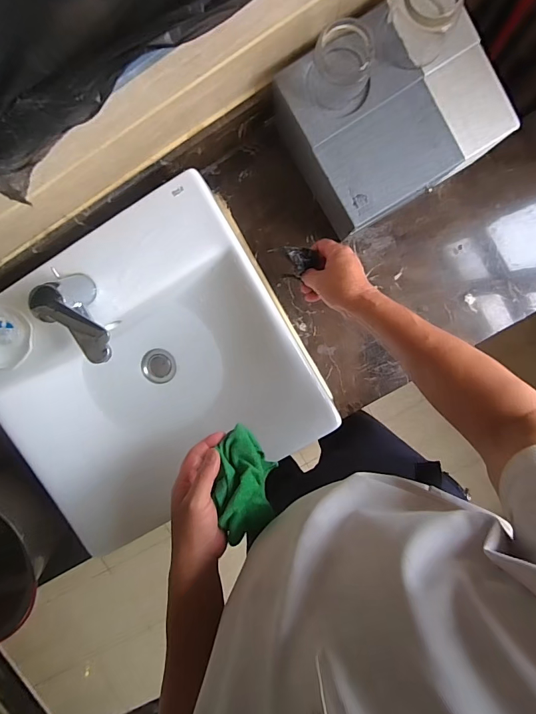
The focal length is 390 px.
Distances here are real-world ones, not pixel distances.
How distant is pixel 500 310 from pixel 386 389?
239mm

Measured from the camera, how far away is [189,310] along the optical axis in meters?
0.64

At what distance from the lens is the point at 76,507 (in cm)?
63.0

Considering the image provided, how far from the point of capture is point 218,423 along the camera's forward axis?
2.153ft

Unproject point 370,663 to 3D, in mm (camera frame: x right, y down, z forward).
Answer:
(61, 183, 231)

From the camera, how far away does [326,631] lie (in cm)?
26.8

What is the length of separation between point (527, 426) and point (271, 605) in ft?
0.94

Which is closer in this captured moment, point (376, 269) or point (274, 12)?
point (274, 12)

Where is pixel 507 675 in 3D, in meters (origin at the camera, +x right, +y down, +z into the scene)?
(0.119, 0.158, 0.192)

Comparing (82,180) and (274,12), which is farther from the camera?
(82,180)

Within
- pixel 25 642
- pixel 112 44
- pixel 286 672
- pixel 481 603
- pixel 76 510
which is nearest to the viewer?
pixel 481 603

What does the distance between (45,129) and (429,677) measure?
19.46 inches

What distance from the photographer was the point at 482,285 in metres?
0.67

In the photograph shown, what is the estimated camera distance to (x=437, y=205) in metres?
0.65

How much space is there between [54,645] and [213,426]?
1898mm

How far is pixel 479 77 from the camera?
0.51m

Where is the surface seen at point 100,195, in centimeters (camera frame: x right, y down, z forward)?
(-24.7, -23.8, 57.2)

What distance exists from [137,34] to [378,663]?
0.48 meters

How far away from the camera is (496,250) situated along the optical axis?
0.66 metres

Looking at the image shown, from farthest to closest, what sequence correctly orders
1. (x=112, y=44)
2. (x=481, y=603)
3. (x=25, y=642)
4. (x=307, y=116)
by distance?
(x=25, y=642), (x=307, y=116), (x=112, y=44), (x=481, y=603)

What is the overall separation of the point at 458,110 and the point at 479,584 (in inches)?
21.93

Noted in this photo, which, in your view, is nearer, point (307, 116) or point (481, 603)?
point (481, 603)

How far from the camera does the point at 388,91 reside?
50.4 cm
